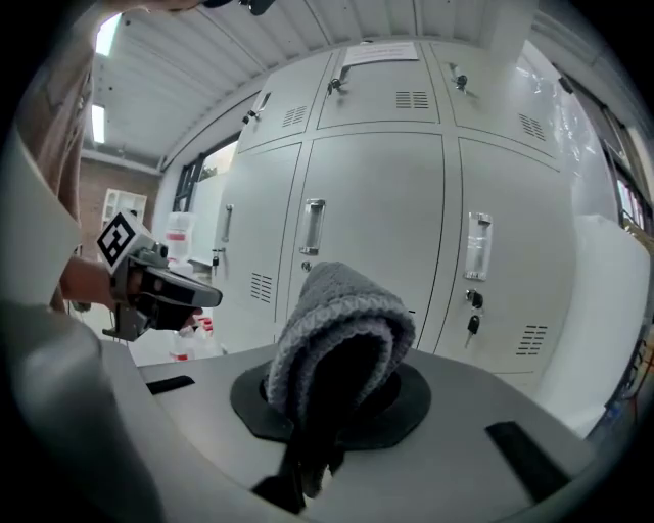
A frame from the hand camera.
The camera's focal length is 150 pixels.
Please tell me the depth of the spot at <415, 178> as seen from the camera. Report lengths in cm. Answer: That's 22.0 centimeters.
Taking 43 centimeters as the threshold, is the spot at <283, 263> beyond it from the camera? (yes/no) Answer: no
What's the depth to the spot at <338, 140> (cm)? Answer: I'd estimate 27.0 centimeters.
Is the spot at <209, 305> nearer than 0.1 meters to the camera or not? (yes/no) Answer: no
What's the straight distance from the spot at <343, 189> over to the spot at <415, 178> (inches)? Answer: I'd say 4.9 inches.
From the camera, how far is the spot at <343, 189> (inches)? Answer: Approximately 10.5 inches.
